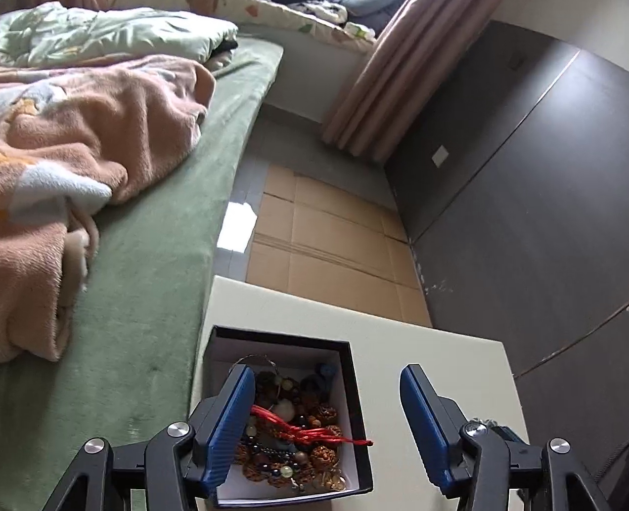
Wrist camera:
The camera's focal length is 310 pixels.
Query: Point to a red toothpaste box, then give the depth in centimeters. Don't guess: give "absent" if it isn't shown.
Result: absent
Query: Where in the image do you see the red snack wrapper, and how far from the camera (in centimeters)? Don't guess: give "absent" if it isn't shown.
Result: absent
